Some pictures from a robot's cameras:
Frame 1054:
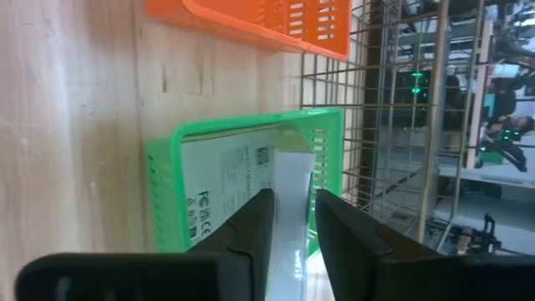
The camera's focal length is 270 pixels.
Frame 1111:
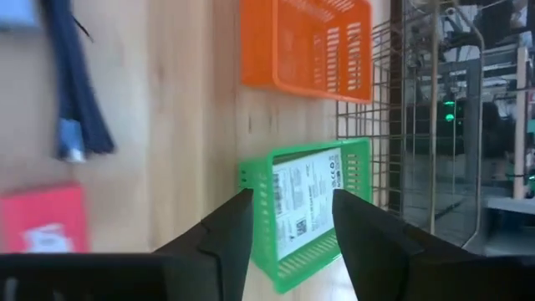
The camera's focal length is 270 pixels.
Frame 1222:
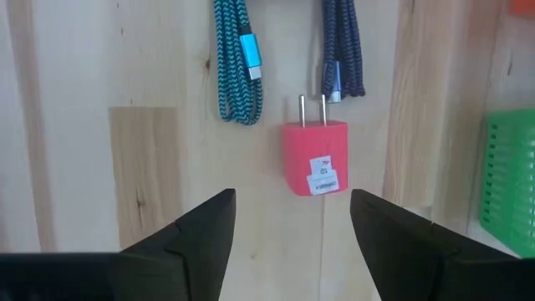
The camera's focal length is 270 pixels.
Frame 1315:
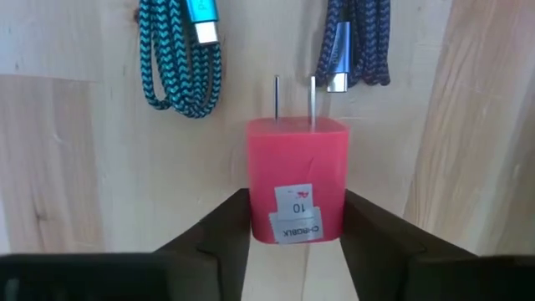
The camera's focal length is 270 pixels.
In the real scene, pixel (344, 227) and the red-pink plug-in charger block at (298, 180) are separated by 2.5 cm, point to point.
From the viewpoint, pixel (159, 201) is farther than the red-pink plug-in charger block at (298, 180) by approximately 3.1 cm.
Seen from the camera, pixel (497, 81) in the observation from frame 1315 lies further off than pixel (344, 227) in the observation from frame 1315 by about 2.2 cm.
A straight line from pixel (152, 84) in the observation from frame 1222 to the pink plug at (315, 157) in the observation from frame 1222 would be 10.2 cm long.
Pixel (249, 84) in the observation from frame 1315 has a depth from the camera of 10.9 cm.
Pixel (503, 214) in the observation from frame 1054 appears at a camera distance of 312.7 cm.
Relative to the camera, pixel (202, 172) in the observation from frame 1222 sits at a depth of 17.0 cm.
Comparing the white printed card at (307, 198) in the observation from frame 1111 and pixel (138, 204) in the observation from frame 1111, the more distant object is the white printed card at (307, 198) in the observation from frame 1111.
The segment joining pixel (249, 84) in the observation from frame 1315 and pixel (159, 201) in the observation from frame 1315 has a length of 6.4 cm.
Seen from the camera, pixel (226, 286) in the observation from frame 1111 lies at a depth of 6.5 cm.
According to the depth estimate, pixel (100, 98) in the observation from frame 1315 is 10.6 cm from the camera.
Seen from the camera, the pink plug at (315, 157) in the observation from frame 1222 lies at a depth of 14.5 cm.
